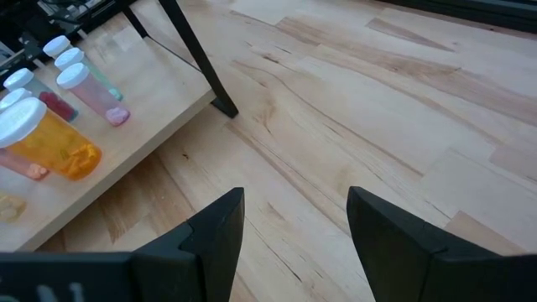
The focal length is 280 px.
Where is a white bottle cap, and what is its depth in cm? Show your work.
Position in the image: (71, 76)
Edge pixels: (60, 86), (85, 65)
Size in pixels = √((85 − 60)² + (86 − 65)²) = 33 px
Physical size ≈ 2.7 cm
Distance from the camera = focal length × physical size ÷ size in pixels = 280 × 2.7 ÷ 33 = 22.9 cm
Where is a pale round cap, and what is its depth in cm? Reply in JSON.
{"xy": [19, 79], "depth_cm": 26.8}
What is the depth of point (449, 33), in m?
0.271
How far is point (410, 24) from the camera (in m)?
0.295
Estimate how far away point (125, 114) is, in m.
0.279
